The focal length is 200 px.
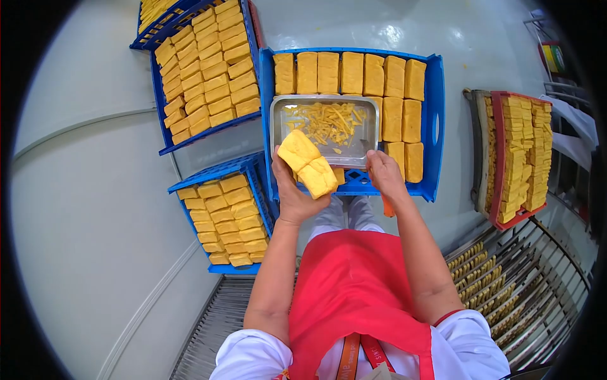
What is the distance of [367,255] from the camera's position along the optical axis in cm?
53.4

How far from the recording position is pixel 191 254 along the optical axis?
1.047 m

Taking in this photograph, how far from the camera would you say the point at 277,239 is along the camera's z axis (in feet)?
1.222

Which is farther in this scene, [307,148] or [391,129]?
[391,129]

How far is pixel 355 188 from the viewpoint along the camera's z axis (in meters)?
0.653

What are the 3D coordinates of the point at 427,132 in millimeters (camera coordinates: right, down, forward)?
(407, -214, 544)

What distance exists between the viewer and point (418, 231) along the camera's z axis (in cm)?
31.2

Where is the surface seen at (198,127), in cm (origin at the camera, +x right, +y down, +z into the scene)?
(-53.3, -33.1, 79.4)

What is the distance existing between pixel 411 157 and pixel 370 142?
0.523 ft

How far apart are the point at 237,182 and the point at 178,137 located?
443 millimetres

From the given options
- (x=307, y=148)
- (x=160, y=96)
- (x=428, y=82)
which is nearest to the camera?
(x=307, y=148)

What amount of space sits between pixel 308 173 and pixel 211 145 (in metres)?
0.921

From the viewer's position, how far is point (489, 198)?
0.776 m

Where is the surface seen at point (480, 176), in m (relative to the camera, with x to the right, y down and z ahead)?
(1.033, -0.112, 0.821)

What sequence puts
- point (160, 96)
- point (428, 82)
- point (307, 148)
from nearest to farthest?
point (307, 148)
point (428, 82)
point (160, 96)

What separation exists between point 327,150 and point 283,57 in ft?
1.064

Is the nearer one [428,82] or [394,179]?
[394,179]

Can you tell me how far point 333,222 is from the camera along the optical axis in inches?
32.69

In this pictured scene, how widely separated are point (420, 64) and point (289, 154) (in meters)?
0.514

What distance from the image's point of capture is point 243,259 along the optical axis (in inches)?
38.07

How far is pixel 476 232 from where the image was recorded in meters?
1.046

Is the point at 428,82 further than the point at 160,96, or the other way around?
the point at 160,96

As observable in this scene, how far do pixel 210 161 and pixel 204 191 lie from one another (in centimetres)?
33.5
